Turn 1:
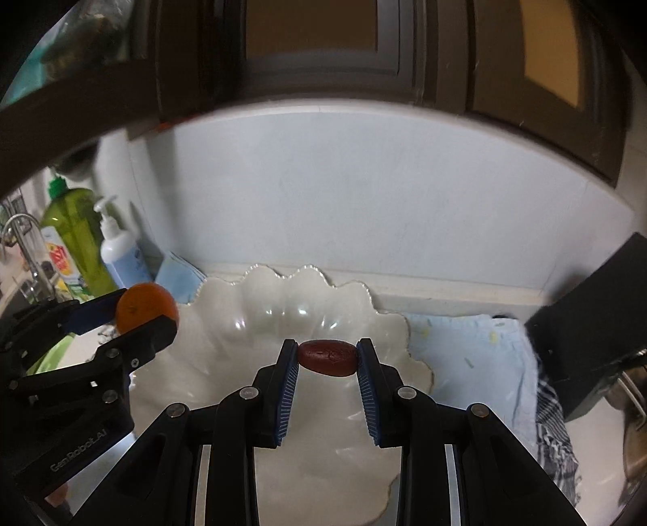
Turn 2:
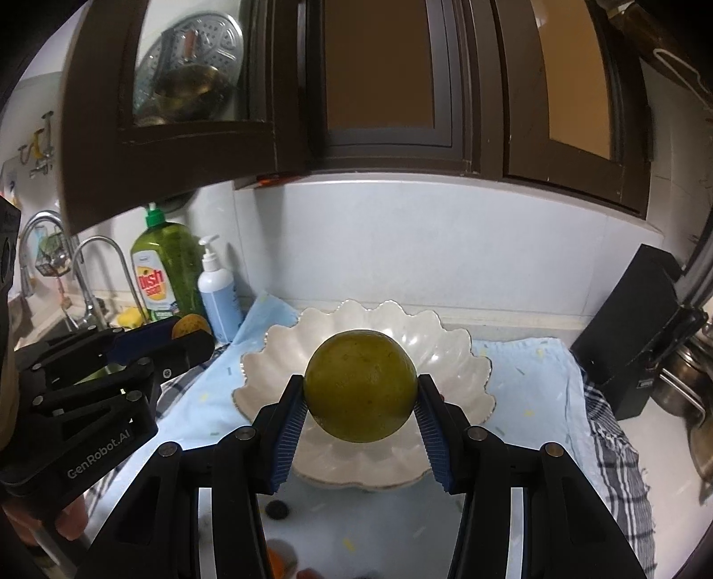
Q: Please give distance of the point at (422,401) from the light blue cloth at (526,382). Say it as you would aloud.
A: Thirty-two centimetres
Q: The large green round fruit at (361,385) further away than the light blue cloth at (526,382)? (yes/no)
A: No
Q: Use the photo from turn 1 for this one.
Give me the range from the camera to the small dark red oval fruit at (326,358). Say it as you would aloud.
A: Eleven centimetres
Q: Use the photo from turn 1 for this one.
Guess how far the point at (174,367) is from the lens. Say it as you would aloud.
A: Twenty-three centimetres
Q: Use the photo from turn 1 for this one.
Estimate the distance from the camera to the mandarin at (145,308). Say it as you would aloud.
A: Twelve centimetres
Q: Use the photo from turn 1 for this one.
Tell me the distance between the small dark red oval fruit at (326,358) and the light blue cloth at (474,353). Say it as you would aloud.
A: Twenty-four centimetres
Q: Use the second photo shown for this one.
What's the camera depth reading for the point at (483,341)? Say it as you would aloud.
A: Forty-one centimetres
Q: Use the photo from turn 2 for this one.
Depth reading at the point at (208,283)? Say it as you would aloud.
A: Thirty-eight centimetres
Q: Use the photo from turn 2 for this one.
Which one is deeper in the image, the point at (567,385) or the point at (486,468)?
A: The point at (567,385)
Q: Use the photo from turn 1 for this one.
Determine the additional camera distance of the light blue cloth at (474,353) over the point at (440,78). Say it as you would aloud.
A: Six centimetres
